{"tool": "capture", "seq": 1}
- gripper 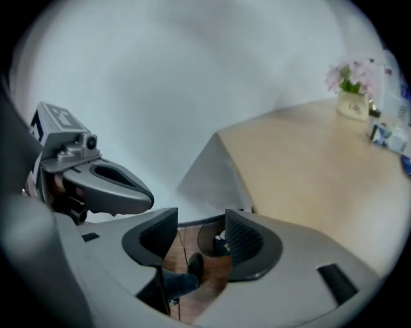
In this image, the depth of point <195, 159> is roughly 0.421 m.
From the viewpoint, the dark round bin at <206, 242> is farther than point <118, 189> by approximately 0.595 m.
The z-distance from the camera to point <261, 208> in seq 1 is 0.107 m.
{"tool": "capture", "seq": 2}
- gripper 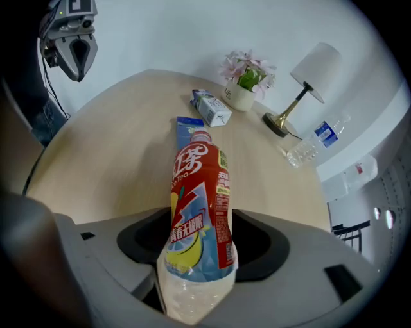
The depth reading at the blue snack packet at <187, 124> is 0.194 m.
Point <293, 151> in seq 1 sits 0.144 m from the camera.
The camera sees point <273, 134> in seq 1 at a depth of 0.205 m.
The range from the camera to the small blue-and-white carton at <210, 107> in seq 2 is 0.203 m.
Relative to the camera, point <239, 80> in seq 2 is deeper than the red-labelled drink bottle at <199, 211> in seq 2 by 0.173 m.
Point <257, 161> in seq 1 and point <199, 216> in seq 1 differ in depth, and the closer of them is point <257, 161> in seq 1.
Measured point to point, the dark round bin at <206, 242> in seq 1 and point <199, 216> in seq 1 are 0.241 m apart.
